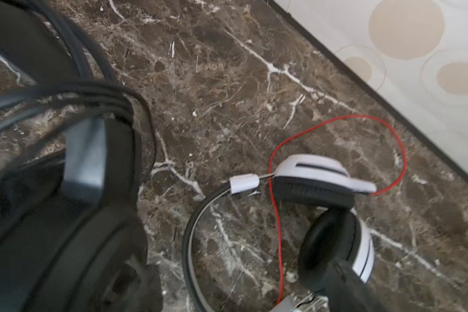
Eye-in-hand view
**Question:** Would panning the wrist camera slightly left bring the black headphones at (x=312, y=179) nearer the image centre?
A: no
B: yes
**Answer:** A

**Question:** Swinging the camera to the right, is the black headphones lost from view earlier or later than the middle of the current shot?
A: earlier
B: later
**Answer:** B

